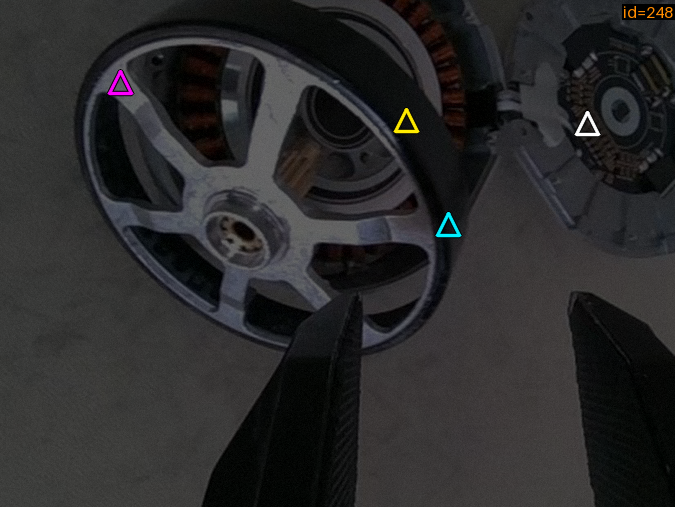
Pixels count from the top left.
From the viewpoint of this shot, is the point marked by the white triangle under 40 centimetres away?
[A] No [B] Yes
B
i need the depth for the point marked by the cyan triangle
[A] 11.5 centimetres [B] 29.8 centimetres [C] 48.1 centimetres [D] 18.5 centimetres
A
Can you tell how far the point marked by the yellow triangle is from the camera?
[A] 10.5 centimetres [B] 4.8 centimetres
A
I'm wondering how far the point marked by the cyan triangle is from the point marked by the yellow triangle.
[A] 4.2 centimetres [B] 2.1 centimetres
B
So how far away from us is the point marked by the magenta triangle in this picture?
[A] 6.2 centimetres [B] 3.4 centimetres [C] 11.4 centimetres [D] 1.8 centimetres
C
